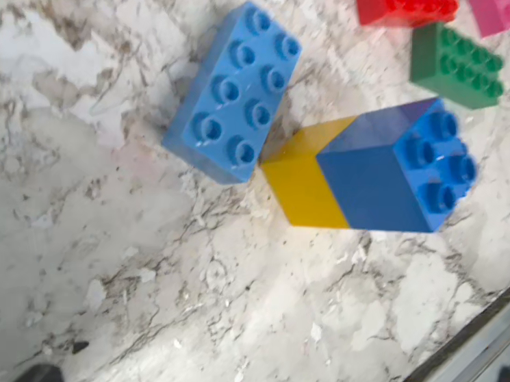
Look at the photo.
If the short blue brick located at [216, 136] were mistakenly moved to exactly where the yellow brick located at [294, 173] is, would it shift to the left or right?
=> Right
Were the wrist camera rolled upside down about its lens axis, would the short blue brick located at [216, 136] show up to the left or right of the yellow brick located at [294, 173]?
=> Right
